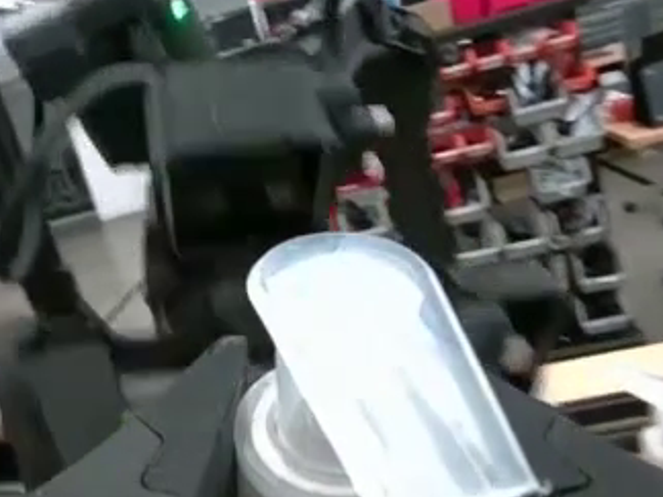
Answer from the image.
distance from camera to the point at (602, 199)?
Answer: Approx. 229.0cm
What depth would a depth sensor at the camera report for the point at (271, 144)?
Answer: Approx. 17.5cm
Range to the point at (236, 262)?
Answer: Approx. 19.8cm
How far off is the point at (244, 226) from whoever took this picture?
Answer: Approx. 19.2cm
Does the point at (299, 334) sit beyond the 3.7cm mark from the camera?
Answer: Yes
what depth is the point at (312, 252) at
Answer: Approx. 7.9cm
